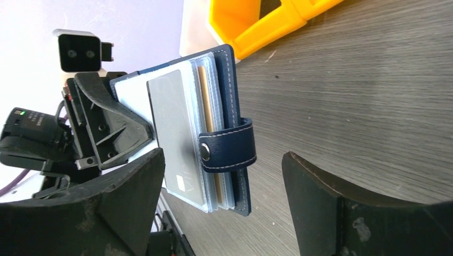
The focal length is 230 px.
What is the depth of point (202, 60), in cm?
12.9
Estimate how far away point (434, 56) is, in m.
0.159
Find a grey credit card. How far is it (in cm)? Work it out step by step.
Position in the image: (165, 86)
Edges: (165, 74), (187, 199)
Span in the image = sqrt((187 - 165)^2 + (199 - 74)^2) = 127 px
Physical span: about 8.6 cm
Depth = focal length * physical span / span in the image = 230 * 8.6 / 127 = 15.6 cm
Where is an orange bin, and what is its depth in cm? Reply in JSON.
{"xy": [245, 31], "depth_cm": 28.6}
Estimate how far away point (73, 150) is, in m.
0.299
